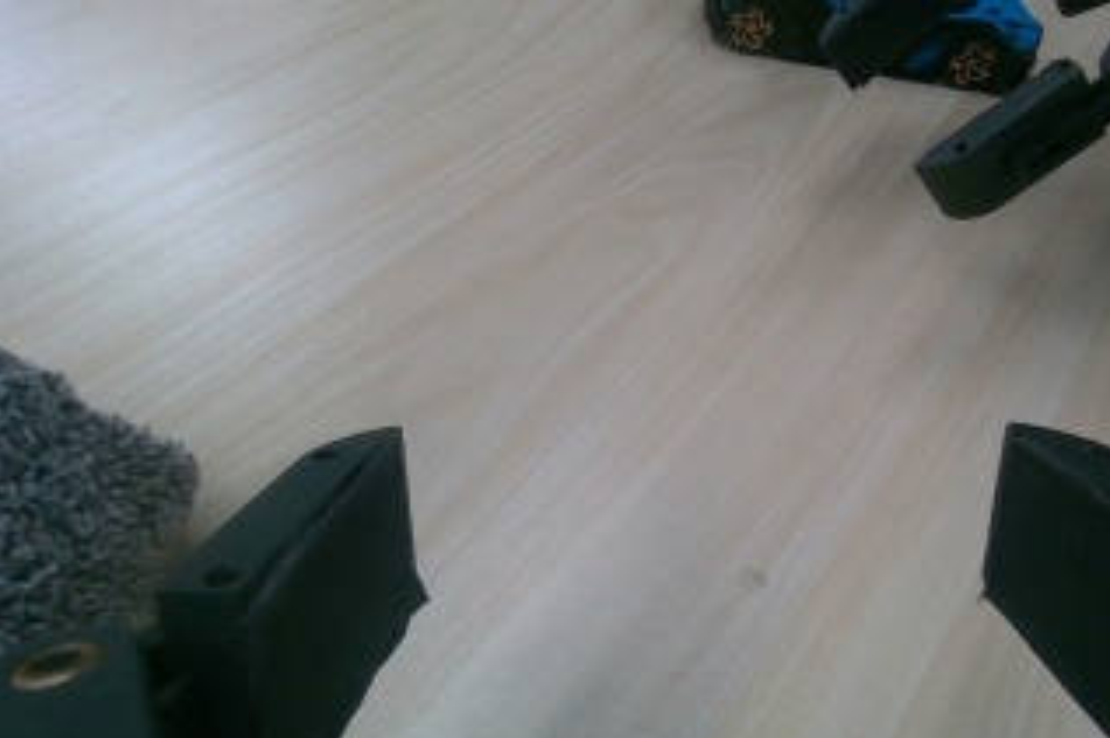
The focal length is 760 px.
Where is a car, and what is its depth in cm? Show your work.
Pixel: (964, 43)
Endpoints: (726, 47), (1038, 47)
Span in the image = 1038 − 726 = 312 px
True span ≈ 12.2 cm
Distance from the camera = focal length × true span ÷ span in the image = 760 × 12.2 ÷ 312 = 29.7 cm
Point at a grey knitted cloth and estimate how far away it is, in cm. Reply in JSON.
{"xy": [36, 491], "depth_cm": 12.1}
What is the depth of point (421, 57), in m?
0.30
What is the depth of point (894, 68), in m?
0.31
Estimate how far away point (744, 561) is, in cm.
18.2
